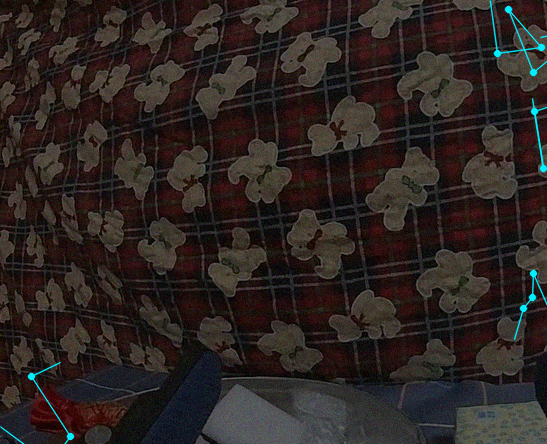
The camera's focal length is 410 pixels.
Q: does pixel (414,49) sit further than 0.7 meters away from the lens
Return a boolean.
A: False
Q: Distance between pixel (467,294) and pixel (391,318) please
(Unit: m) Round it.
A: 0.09
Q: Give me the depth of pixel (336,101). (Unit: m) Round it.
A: 0.41
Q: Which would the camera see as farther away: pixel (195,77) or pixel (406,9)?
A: pixel (195,77)
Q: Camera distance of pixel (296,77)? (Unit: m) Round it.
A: 0.43
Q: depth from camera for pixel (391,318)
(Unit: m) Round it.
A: 0.41
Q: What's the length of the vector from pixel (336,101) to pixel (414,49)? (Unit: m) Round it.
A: 0.10
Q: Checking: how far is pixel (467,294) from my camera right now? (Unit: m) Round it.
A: 0.38
